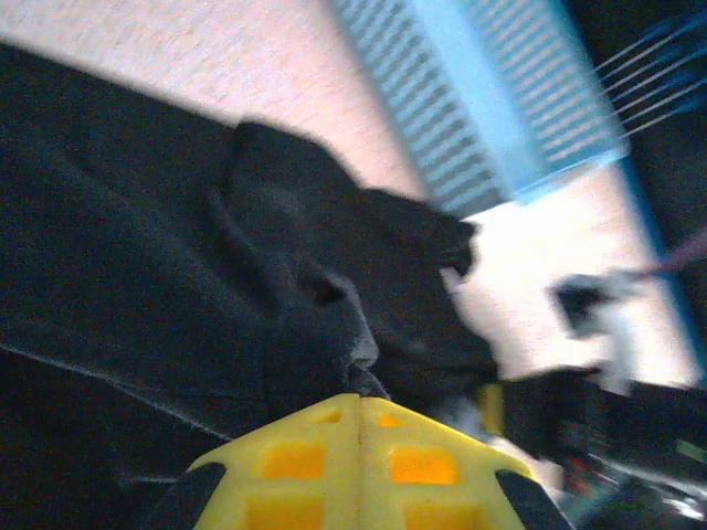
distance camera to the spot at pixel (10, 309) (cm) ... 17
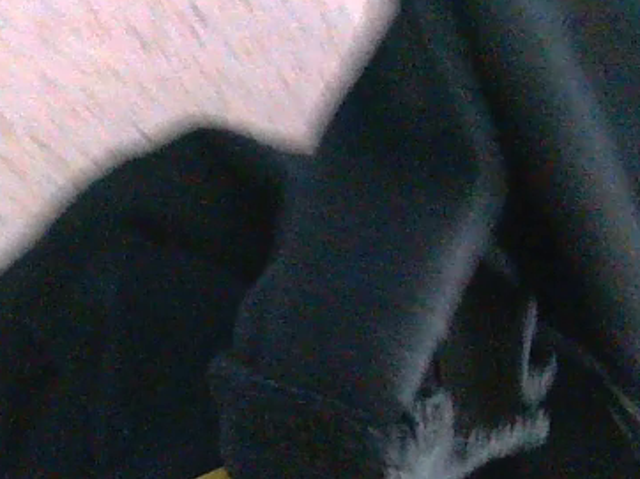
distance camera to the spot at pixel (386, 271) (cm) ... 8
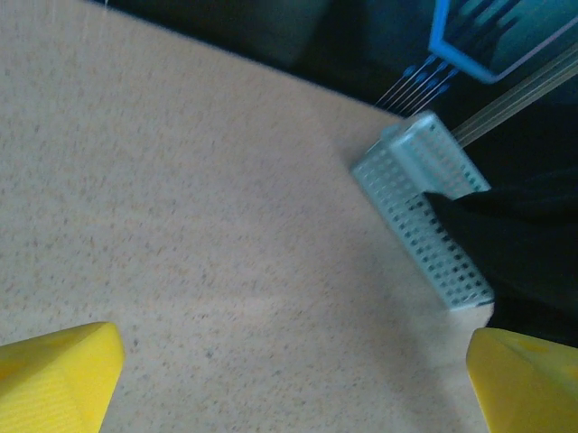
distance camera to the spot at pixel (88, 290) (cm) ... 28
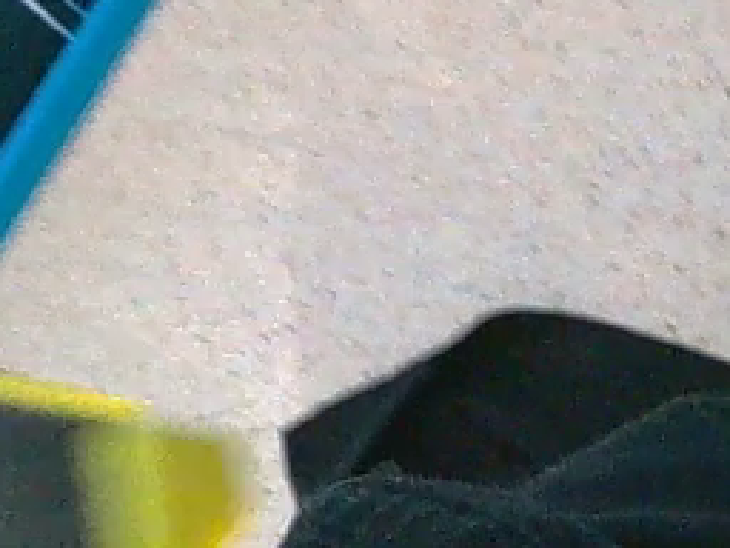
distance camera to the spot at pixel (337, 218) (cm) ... 50
